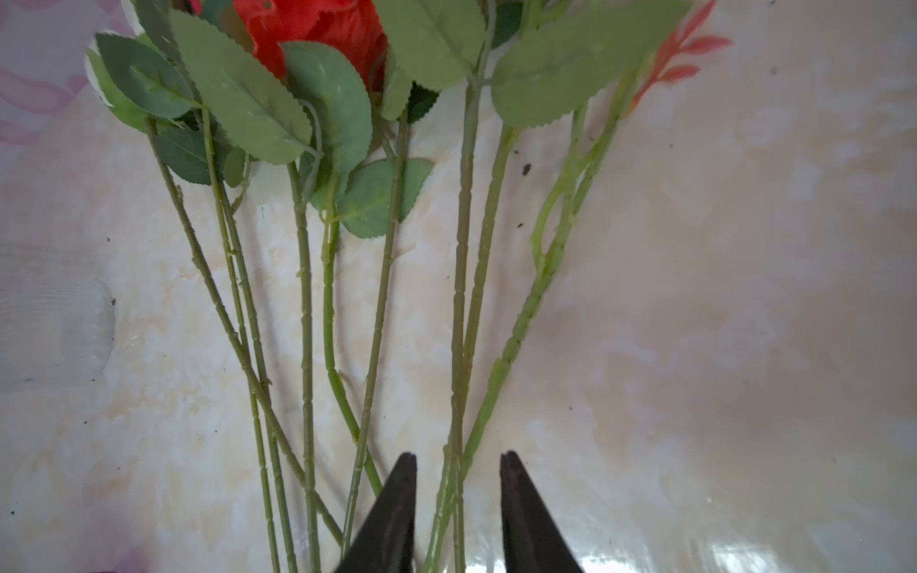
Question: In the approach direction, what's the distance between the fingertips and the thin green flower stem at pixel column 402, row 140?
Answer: roughly 11.3 cm

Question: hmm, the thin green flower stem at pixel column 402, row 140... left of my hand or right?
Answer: left

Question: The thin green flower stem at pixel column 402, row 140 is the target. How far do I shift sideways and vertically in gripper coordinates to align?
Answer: left: 2.4 cm / up: 7.7 cm

